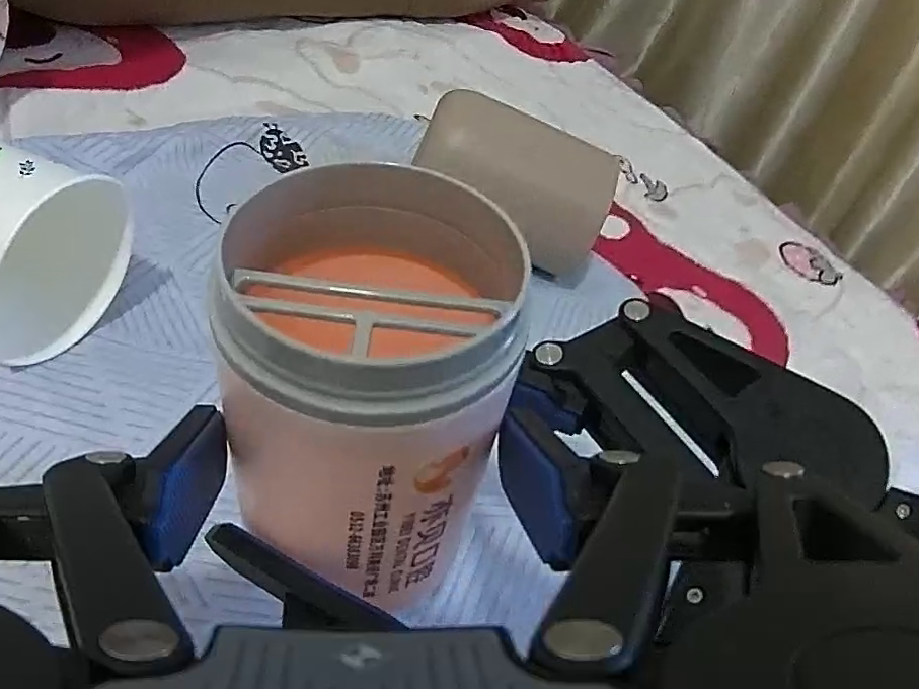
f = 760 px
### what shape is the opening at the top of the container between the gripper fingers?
round

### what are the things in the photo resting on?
they're on soft patterned fabric that looks like bedding.

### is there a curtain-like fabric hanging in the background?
yes, at the top right

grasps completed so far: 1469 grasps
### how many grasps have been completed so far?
1469 grasps

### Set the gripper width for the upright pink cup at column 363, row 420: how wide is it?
54mm.

